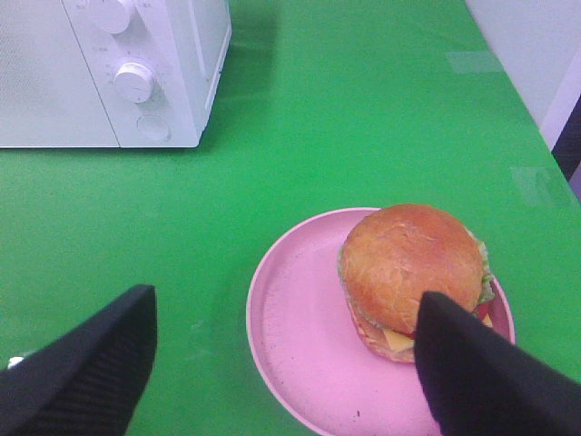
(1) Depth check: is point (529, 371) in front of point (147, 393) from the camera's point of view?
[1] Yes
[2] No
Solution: [1]
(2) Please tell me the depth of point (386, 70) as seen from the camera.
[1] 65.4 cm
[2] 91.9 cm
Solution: [1]
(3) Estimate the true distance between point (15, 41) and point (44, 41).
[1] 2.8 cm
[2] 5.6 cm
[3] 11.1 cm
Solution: [1]
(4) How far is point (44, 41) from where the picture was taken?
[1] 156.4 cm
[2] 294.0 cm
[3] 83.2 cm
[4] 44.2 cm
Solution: [4]
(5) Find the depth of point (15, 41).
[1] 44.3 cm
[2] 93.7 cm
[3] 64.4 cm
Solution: [1]
